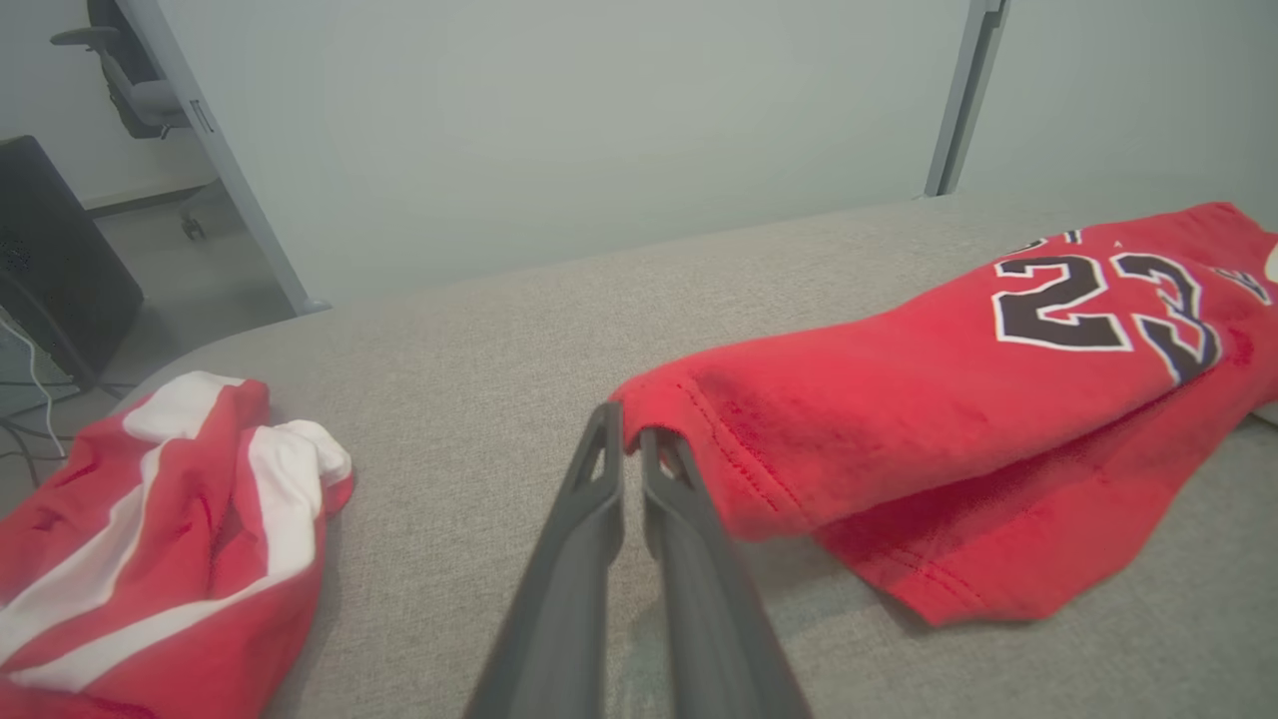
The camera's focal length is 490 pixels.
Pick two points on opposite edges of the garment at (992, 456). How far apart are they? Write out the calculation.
True span ≈ 13.0 cm
Edge pixels: (936, 288), (1045, 615)
Apparent span = √((1045 - 936)² + (615 - 288)²) = 345 px
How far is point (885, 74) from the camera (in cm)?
63.6
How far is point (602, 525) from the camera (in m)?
0.075
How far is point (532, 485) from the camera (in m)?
0.216
